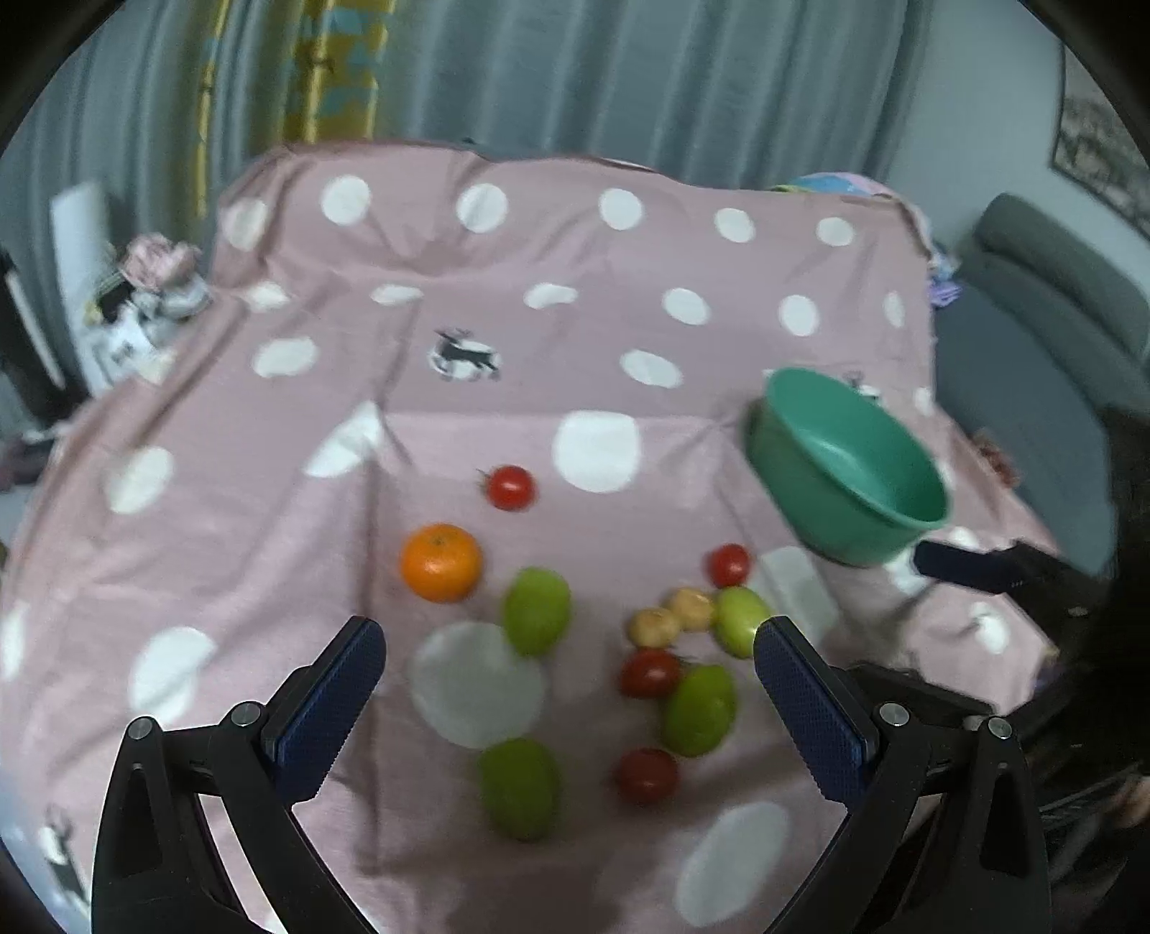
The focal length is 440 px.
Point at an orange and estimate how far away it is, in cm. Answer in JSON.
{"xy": [440, 559], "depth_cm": 21.7}
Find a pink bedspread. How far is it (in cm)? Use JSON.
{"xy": [421, 319], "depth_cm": 45.6}
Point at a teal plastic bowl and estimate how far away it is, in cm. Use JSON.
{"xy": [852, 501], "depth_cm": 26.0}
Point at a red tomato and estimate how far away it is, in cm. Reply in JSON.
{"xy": [645, 777], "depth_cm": 16.4}
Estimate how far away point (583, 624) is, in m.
0.243
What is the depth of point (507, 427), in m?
0.315
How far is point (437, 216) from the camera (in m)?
0.484
